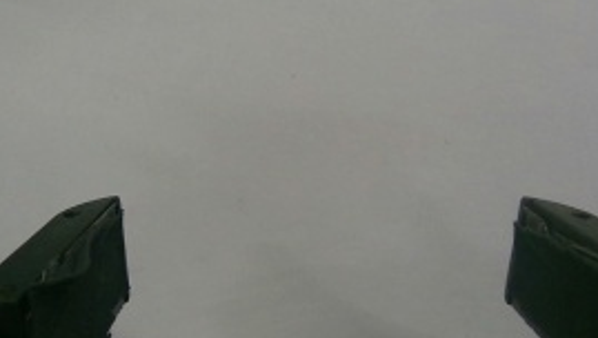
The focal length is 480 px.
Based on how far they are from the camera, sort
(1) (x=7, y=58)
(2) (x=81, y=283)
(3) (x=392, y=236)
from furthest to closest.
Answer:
(1) (x=7, y=58), (3) (x=392, y=236), (2) (x=81, y=283)

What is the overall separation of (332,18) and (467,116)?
68mm

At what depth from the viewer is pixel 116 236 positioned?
85 millimetres

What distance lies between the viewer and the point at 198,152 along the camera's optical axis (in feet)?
0.52

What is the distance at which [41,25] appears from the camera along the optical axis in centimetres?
18.7

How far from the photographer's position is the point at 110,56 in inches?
7.09

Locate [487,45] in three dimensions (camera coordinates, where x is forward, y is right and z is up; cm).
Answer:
(19.9, 7.5, 4.9)

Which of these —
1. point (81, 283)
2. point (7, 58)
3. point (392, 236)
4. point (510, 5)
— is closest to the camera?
point (81, 283)

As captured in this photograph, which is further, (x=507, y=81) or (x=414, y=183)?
(x=507, y=81)

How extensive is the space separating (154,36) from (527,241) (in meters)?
0.15

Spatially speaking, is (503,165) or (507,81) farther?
(507,81)

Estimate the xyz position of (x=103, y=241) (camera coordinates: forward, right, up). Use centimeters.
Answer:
(7.9, -3.3, -1.2)

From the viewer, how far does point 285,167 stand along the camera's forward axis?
157mm

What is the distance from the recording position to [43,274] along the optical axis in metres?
0.06

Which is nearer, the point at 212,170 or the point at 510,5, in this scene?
the point at 212,170

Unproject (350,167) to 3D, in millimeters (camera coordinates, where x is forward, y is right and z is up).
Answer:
(159, 17, 0)

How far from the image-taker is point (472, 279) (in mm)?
140

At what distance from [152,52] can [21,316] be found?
14.1 cm

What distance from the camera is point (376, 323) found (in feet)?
0.43

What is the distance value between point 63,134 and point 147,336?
7.6 centimetres

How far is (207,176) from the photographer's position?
6.02 inches

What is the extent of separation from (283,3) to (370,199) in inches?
3.85

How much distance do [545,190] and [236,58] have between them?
0.12 meters
